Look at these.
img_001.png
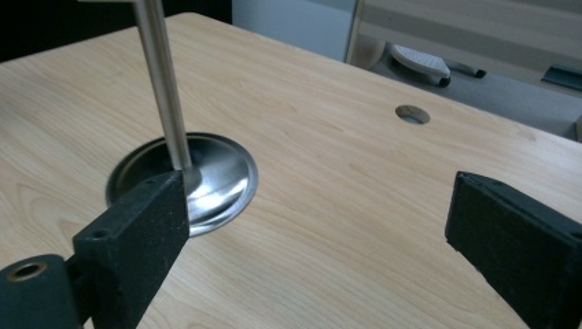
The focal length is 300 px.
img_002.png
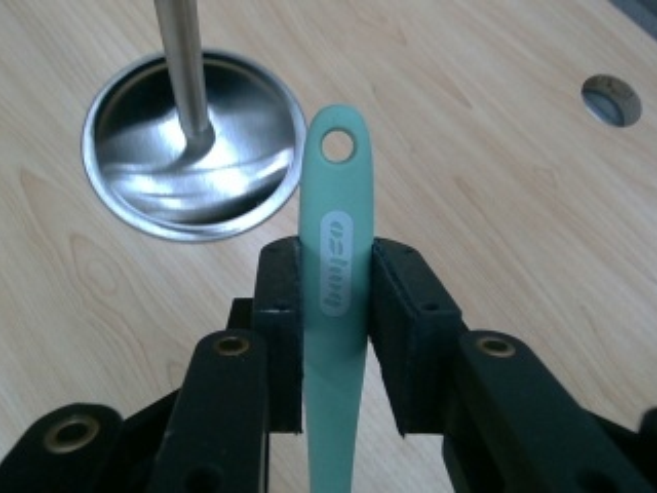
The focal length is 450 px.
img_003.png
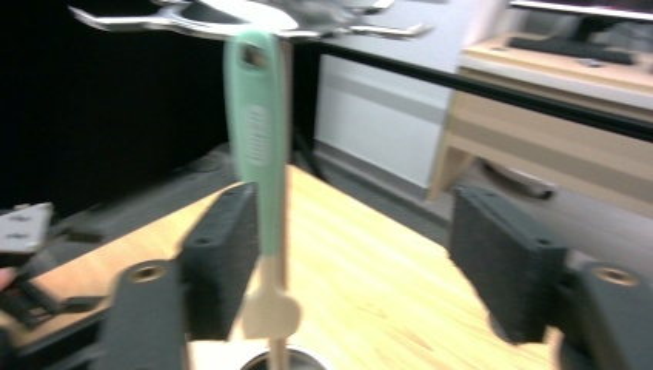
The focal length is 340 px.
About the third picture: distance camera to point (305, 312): 0.467 meters
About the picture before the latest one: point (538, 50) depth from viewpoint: 0.372 meters
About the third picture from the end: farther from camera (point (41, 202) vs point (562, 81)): Point (562, 81)
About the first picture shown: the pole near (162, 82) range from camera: 0.226 meters
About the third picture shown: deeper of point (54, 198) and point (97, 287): Point (54, 198)
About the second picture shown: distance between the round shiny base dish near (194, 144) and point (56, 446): 0.260 meters
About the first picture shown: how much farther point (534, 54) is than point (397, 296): 0.890 meters
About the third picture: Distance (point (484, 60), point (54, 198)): 1.711 meters
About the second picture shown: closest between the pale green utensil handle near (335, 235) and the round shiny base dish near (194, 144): The pale green utensil handle
